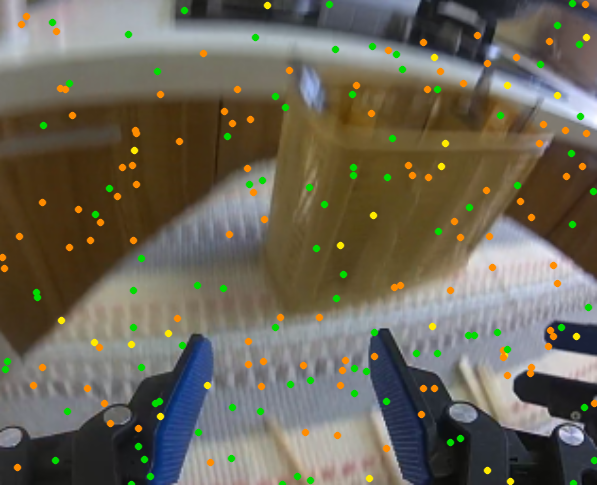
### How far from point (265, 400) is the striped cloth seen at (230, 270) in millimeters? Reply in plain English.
It comes to 103 mm.

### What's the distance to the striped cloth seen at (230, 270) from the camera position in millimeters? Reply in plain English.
About 282 mm.

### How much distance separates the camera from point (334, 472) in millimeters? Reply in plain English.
About 194 mm.

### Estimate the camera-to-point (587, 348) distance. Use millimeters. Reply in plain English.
Approximately 165 mm.

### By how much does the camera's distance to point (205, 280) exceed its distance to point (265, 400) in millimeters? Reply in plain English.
Estimated 52 mm.

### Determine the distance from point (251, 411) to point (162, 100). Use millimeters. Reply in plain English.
It comes to 288 mm.

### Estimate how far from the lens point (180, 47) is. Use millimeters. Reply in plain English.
Its depth is about 299 mm.

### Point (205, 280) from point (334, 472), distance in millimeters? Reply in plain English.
Around 159 mm, point to point.

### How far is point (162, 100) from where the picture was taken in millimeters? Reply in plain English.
Depth: 334 mm.

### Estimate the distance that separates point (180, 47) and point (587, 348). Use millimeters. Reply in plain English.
Around 383 mm, point to point.

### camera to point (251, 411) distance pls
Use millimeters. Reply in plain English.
I'd estimate 212 mm.

